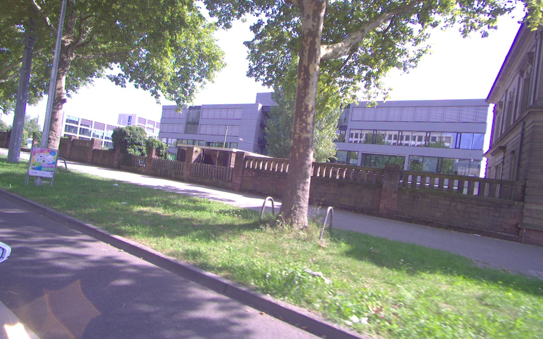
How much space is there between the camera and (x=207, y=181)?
19676 mm

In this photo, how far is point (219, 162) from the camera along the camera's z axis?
20903mm

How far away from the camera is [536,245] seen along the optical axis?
10.8 m

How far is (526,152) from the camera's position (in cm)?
1193

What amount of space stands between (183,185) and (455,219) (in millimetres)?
14873

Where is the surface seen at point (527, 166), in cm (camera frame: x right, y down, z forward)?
(1041, -41, 1141)

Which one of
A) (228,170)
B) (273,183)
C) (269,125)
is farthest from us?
(269,125)

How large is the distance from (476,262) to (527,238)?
6.53 m

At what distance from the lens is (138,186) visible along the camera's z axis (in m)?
13.7

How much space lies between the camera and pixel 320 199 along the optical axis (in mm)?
15459

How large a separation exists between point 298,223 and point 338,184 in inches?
352

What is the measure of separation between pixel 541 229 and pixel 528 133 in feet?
12.7

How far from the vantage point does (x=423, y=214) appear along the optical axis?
1290 cm

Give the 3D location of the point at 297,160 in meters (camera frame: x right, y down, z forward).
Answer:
(0.60, -0.38, 6.68)

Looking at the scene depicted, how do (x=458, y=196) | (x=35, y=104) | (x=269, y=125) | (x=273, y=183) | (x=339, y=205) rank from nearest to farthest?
(x=458, y=196), (x=339, y=205), (x=273, y=183), (x=269, y=125), (x=35, y=104)

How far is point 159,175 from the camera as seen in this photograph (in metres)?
22.4

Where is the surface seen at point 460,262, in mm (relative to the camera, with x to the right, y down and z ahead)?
(4227, 1848, 6281)

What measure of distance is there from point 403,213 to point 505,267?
6.72 meters

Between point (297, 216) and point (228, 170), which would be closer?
point (297, 216)

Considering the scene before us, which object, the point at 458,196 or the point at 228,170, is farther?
the point at 228,170

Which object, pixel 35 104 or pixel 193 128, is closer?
pixel 35 104

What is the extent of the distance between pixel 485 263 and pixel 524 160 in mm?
8088

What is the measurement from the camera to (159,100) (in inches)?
713
